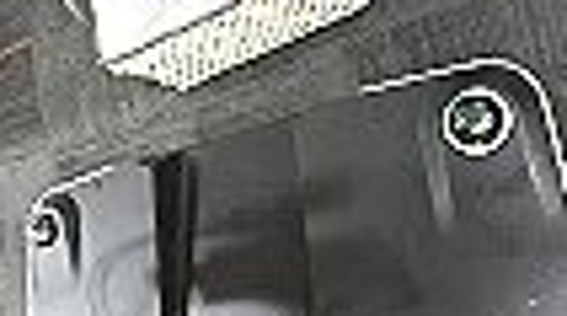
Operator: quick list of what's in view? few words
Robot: dark glossy panel with two round fittings, pale textured block, grey surface
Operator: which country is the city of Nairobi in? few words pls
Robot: Kenya
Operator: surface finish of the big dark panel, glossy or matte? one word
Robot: glossy
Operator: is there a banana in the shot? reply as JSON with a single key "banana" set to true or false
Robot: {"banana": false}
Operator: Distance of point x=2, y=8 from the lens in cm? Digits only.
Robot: 115.0
